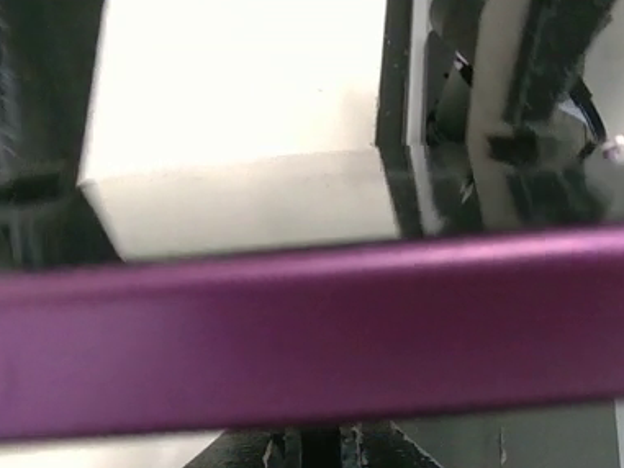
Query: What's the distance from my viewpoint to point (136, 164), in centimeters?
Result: 44.7 centimeters
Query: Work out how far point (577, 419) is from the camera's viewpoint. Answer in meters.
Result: 0.384 meters
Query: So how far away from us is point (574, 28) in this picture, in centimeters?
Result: 11.6 centimeters
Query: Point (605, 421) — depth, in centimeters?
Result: 38.5 centimeters
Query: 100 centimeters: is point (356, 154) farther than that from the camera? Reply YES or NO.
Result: NO
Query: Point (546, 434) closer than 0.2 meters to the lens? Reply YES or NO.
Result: NO
